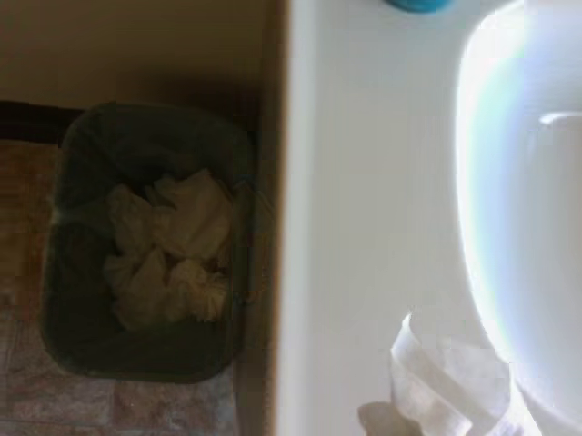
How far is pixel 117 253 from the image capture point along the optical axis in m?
0.92

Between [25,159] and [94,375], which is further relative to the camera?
[25,159]

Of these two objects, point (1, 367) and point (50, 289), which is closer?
point (50, 289)

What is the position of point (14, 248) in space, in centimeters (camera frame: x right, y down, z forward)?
(-54.7, 5.2, 105.7)

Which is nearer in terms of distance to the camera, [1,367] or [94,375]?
[94,375]

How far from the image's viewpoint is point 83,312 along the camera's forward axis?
79.8cm

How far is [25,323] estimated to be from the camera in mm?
1039

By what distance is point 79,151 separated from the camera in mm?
754

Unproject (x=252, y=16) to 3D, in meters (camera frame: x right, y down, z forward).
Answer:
(-0.053, -0.233, 0.624)

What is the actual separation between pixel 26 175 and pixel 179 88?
1.426 feet

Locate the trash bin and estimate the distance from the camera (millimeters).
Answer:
(92, 345), 755 millimeters

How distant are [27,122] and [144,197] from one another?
1.006 feet

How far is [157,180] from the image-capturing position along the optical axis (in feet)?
3.15

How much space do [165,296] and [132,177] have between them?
0.21 m

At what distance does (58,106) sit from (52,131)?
0.09 m

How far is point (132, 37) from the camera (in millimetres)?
711

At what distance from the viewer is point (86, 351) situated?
73.1 centimetres

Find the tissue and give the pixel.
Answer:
[450, 381]

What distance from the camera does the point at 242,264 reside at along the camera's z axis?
2.519ft
